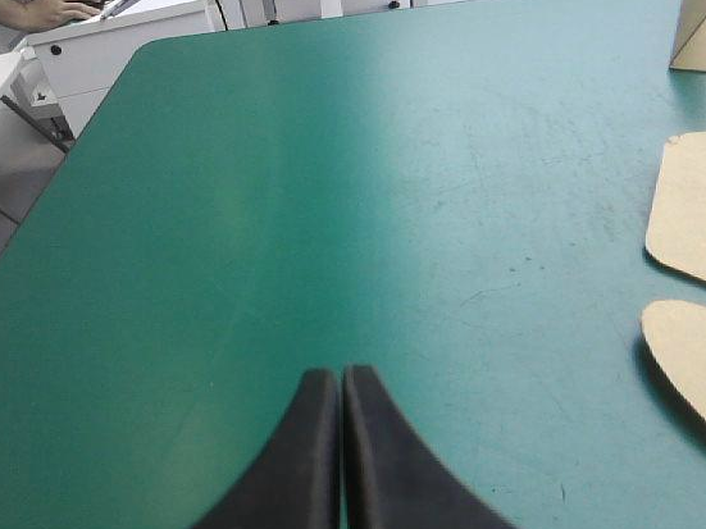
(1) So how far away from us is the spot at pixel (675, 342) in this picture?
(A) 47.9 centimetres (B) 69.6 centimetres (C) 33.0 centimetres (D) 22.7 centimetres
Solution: C
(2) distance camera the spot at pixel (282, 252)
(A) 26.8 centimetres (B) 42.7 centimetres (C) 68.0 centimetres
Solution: B
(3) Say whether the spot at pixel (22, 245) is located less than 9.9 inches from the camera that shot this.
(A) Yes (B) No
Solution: B
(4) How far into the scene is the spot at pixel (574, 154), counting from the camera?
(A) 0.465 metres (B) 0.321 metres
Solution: A
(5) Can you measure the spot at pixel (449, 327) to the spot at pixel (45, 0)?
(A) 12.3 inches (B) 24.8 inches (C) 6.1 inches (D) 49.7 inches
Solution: D
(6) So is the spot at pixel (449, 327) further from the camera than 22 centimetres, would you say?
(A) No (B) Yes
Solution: B
